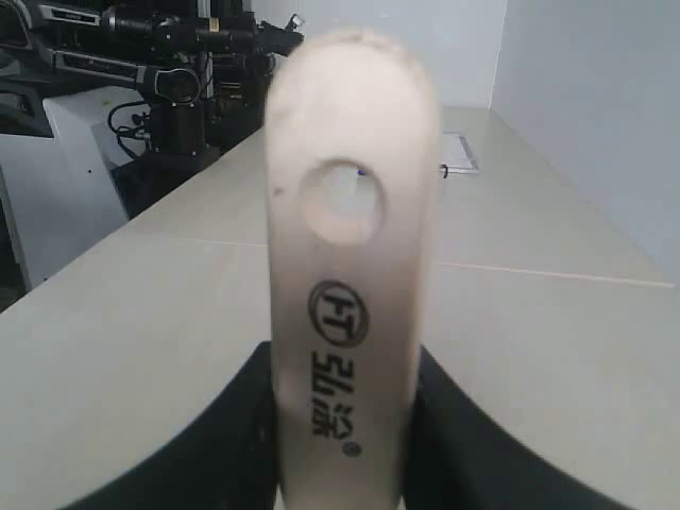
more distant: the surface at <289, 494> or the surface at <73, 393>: the surface at <73, 393>
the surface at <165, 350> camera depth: 470 mm
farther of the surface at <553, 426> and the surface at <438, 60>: the surface at <438, 60>
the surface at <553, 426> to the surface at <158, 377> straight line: 315 mm
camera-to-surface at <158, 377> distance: 433 mm
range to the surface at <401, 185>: 71 mm
